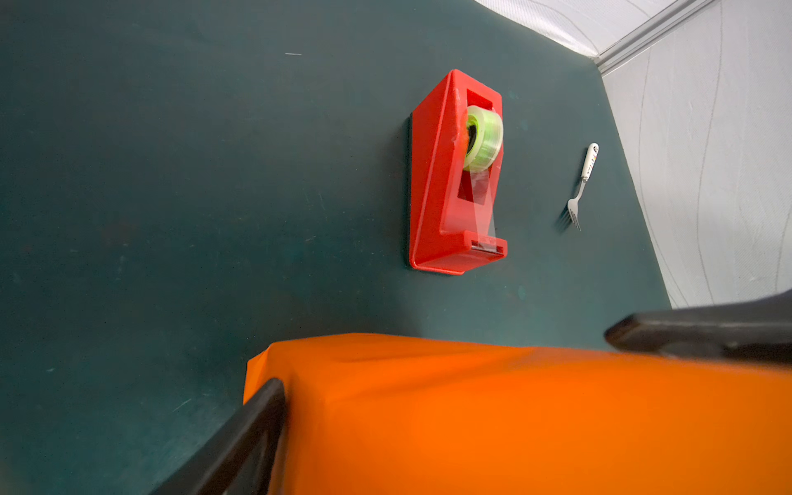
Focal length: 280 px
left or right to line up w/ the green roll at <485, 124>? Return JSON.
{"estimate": "right"}
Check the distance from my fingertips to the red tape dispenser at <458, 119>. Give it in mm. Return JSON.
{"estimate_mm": 194}
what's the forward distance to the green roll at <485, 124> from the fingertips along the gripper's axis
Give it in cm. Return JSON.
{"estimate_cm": 16}
